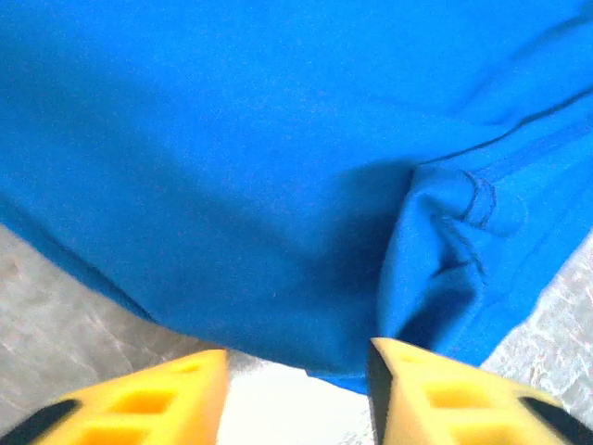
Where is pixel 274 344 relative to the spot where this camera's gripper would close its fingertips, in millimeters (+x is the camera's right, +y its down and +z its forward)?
(-7, 8, 36)

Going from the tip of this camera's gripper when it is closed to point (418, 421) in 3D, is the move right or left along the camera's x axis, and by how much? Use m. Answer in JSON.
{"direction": "right", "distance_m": 0.019}

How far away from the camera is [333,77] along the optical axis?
0.487 feet

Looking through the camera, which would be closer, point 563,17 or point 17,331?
point 17,331

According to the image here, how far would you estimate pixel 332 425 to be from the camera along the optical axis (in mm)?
146

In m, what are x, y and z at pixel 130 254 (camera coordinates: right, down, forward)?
(-0.057, 0.011, 0.127)

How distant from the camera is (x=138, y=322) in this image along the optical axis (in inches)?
5.14

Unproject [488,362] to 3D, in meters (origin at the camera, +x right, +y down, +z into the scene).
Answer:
(0.090, 0.063, 0.165)

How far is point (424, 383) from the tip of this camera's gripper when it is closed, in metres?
0.034

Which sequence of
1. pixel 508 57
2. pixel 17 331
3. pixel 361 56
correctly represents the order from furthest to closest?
1. pixel 508 57
2. pixel 361 56
3. pixel 17 331

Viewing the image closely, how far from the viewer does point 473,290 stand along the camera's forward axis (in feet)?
0.415

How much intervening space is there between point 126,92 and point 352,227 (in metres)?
0.097

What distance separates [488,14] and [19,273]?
223mm

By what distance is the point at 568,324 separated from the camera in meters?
0.177

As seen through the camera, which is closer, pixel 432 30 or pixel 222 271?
pixel 222 271

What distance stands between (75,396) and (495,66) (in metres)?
0.200

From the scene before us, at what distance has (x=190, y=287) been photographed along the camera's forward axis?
0.132m

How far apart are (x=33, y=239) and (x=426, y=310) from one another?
5.41 inches

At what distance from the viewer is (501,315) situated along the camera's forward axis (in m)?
0.166

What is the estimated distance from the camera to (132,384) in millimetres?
71

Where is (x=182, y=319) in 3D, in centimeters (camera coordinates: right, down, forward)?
(-3.9, 3.4, 12.9)

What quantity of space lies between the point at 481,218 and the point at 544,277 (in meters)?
0.066

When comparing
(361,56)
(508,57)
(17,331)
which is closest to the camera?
(17,331)

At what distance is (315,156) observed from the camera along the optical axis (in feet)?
0.473

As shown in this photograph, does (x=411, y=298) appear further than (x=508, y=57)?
No

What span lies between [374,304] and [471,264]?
0.124 ft

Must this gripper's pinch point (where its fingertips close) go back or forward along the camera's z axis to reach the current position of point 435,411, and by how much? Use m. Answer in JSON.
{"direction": "back", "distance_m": 0.034}
